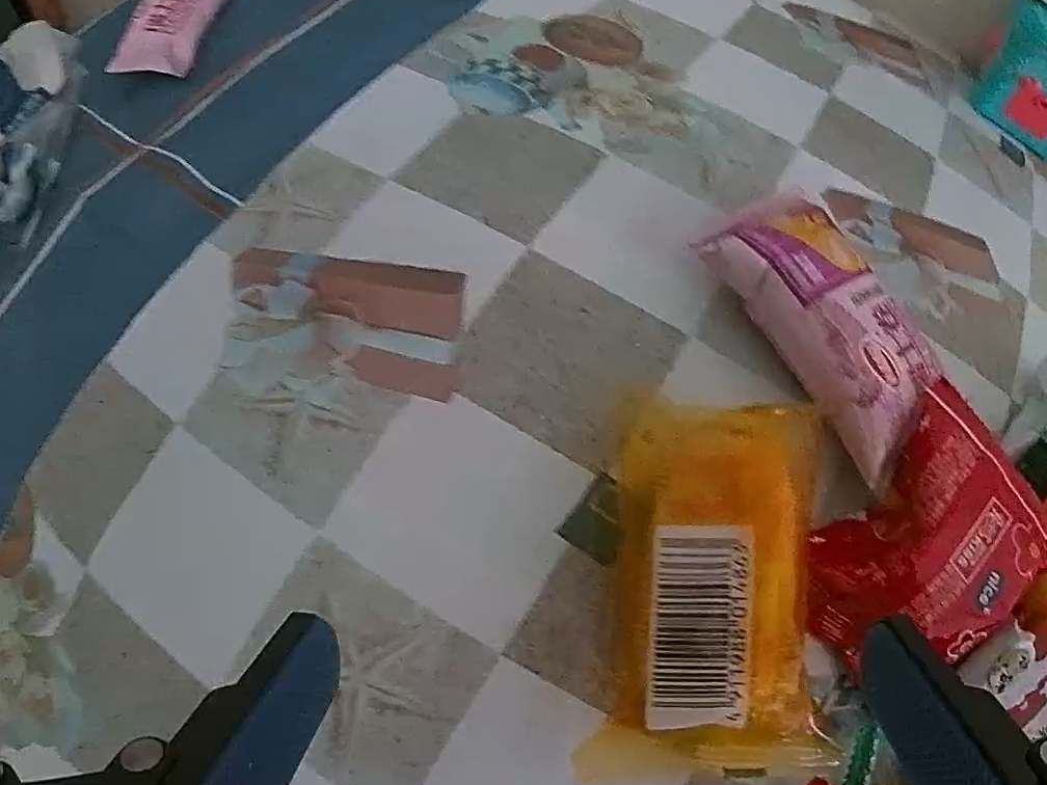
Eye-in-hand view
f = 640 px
(1) How far off is the pink packet at [173, 14] from the barcode label at [704, 567]? In centimeters, please. Tell me briefly.
Solution: Approximately 36 cm.
(2) Between the barcode label and the pink packet at [173, 14], what's closest to the camera? Tell me briefly.
Solution: The barcode label, by the look of it.
(3) What's the z-distance of the yellow packet at [710, 487] from the camera? In centimeters, please. Answer in a sentence.
Solution: That's 16 cm.
